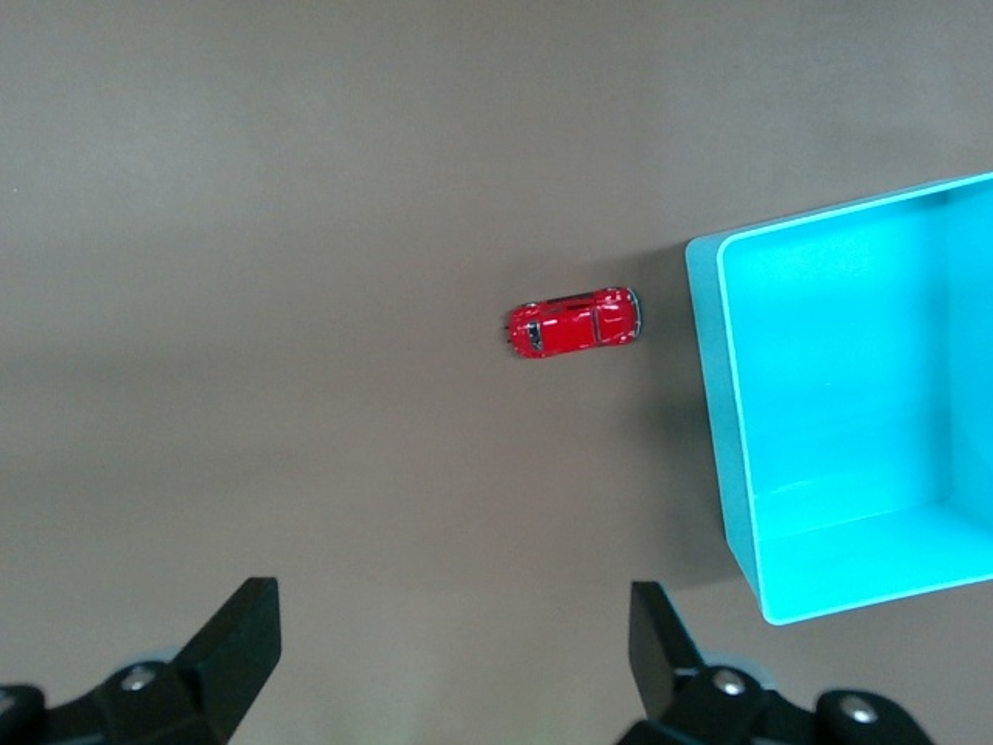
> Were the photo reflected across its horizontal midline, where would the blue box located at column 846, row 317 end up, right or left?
Right
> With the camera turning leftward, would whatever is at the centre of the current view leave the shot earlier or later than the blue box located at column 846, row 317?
Later
